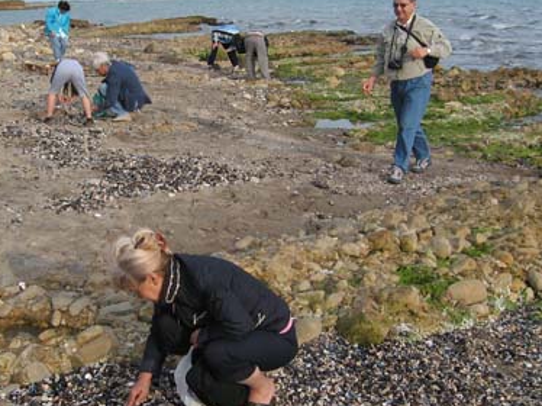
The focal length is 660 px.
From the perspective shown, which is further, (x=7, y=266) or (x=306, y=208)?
(x=306, y=208)

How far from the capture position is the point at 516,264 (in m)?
6.83

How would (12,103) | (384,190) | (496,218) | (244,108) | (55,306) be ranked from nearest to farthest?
1. (55,306)
2. (496,218)
3. (384,190)
4. (12,103)
5. (244,108)

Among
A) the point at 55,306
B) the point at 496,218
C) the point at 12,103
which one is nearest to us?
the point at 55,306

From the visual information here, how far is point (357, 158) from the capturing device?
11.3 meters

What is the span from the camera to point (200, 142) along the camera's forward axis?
11689 mm

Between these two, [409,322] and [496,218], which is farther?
[496,218]

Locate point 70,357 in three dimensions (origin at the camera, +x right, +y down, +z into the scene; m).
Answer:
(-1.50, 1.16, 4.85)

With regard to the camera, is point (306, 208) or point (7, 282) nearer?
point (7, 282)

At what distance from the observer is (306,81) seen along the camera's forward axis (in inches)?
847

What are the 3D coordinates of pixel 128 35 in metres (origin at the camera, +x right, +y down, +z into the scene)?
(-10.06, -11.80, 45.75)

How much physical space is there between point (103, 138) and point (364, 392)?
7.79 m

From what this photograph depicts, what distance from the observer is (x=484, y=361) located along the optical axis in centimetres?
525

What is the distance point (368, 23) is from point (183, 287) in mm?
56775

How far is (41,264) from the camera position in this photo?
6.30 meters

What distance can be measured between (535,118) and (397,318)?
1176 centimetres

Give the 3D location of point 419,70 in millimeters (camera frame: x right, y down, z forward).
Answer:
(1919, -1738, 8927)

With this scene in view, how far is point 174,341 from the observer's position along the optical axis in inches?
160

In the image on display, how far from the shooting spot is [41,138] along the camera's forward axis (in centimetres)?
1059

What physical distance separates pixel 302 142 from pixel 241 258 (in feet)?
21.4

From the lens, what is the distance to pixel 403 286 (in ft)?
19.9

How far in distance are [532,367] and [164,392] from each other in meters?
2.77

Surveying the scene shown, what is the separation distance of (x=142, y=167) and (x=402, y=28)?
4.04 m
